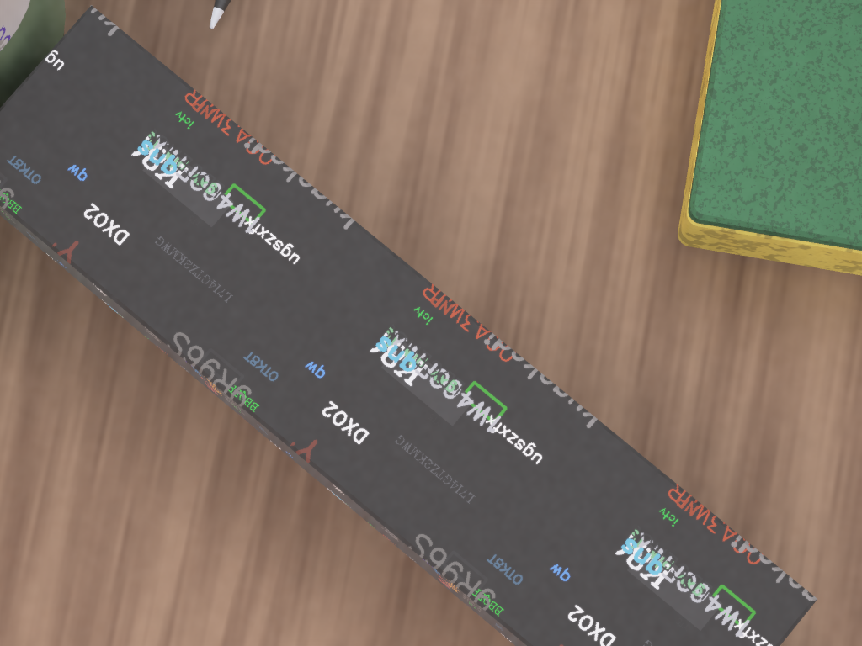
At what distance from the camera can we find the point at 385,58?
569 millimetres

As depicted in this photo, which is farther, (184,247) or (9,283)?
(9,283)

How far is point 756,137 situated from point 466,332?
77mm

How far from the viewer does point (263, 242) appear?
524mm

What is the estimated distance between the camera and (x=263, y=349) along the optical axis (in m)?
0.520

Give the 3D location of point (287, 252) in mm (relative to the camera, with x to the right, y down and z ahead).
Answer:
(-31, -15, 523)

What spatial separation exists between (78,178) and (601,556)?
138mm

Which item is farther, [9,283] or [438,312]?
[9,283]

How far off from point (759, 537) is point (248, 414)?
4.70 inches

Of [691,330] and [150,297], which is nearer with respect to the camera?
[150,297]

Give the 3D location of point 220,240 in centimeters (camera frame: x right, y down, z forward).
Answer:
(-4.5, -1.8, 52.4)

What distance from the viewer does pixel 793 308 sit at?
558mm

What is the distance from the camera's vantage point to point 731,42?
0.535 meters

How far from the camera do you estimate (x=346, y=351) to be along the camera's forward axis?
1.705ft

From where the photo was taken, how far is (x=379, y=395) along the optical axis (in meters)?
0.518

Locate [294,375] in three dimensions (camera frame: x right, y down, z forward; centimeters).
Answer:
(-2.9, 1.1, 51.9)

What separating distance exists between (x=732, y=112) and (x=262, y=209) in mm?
104

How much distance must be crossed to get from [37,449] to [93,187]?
66 millimetres

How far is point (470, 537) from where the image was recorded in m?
0.513

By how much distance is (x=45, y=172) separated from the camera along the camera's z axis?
527mm

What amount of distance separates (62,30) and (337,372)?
114mm
